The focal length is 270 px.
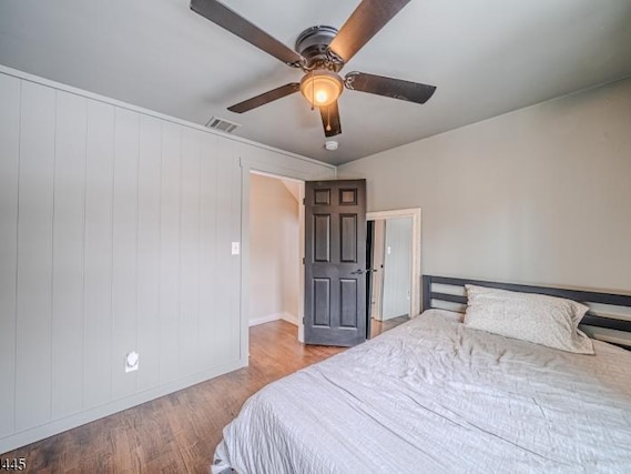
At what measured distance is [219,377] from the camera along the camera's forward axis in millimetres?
2621

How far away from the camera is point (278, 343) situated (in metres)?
3.43

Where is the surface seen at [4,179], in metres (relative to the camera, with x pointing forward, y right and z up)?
(1.75, -1.98, 0.37)

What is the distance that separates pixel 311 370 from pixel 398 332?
0.86 m

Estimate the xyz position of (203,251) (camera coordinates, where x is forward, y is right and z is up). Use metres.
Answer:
(2.58, -1.06, -0.14)

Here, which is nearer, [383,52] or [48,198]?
[383,52]

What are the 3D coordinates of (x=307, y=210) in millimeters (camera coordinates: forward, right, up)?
(3393, -92, 337)

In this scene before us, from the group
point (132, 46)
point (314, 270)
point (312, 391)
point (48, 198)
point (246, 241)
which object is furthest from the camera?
point (314, 270)

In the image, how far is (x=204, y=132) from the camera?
2.59 metres

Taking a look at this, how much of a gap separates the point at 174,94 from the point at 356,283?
2582mm

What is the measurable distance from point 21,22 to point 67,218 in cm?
113

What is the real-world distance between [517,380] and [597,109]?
6.42 ft

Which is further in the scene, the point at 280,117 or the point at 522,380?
the point at 280,117

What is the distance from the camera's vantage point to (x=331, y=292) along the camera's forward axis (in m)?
3.34

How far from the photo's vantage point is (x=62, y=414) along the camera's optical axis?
75.7 inches

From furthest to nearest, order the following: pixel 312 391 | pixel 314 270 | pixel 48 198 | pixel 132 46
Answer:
pixel 314 270, pixel 48 198, pixel 132 46, pixel 312 391

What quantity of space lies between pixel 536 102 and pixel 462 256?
1.37 meters

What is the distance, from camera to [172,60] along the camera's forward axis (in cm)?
165

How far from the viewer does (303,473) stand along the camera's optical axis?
35.4 inches

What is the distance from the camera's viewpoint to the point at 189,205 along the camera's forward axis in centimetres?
249

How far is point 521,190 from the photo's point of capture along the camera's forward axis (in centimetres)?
218

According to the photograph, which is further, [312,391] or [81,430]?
[81,430]

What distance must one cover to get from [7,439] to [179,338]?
1.07m
